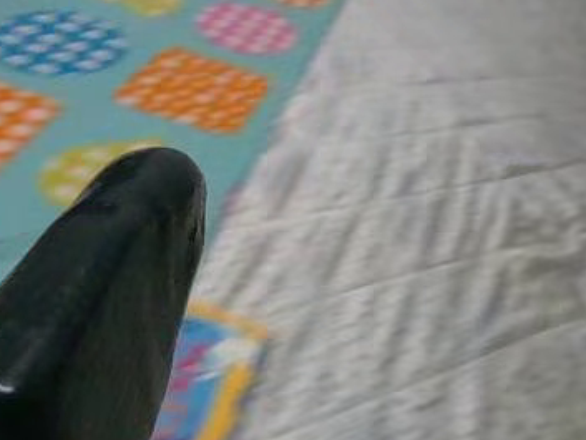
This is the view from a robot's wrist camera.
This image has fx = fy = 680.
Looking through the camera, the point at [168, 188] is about 9 centimetres away.
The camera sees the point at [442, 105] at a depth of 83 centimetres.
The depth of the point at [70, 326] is 7 centimetres.
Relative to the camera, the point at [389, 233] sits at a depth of 64 centimetres.
